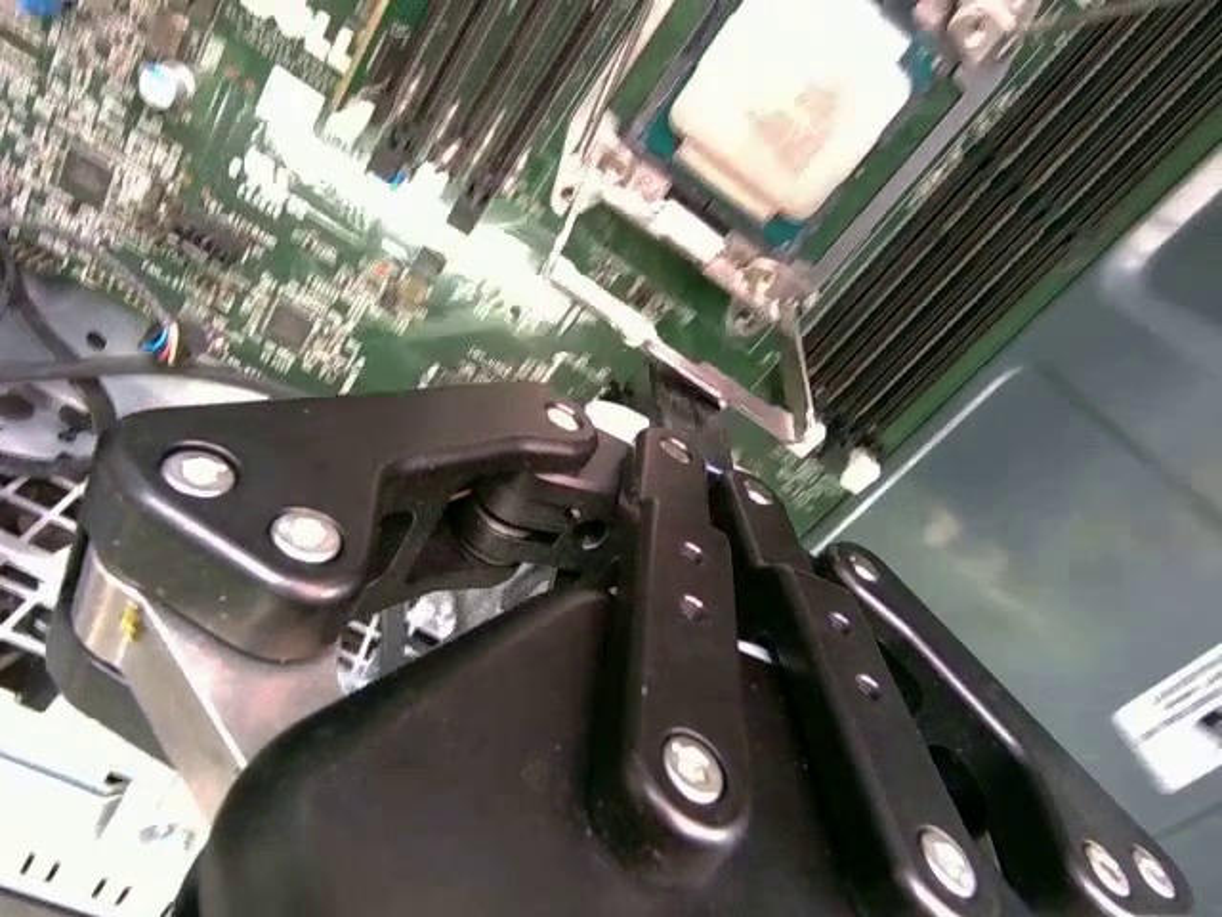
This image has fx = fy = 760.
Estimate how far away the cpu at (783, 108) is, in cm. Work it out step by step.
Physical span: about 4.7 cm
Edge pixels: (691, 41), (859, 164)
Apparent span = sqrt((859 - 691)^2 + (164 - 41)^2) = 208 px
Distance from the camera = focal length * physical span / apparent span = 760 * 4.7 / 208 = 17.2 cm
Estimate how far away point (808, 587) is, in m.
0.100
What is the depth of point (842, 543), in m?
0.125
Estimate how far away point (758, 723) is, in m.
0.082
